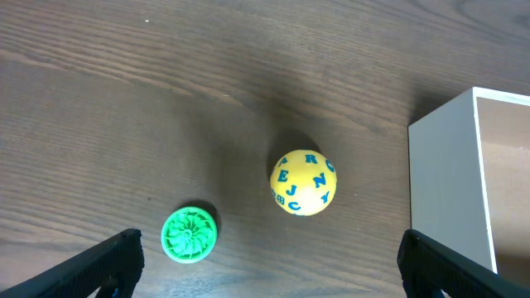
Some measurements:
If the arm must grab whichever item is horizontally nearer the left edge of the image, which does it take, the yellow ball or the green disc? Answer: the green disc
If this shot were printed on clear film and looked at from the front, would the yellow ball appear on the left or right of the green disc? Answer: right
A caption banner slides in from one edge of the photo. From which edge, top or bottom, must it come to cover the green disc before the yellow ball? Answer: bottom
